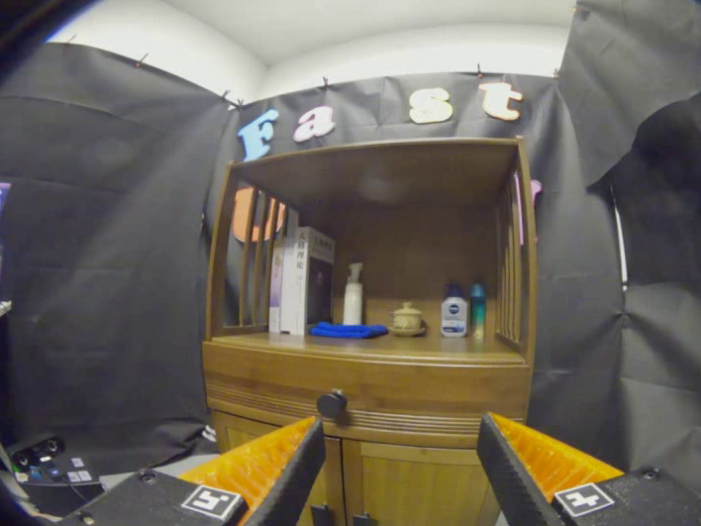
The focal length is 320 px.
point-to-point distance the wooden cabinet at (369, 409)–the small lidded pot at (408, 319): 323 millimetres.
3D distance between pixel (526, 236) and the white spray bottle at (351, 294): 479 millimetres.
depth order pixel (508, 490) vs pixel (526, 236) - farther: Pixel (526, 236).
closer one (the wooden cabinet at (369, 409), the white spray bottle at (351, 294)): The wooden cabinet.
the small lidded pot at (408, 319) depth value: 709 millimetres.
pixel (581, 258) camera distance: 875 millimetres.
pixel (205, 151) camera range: 1431 millimetres.
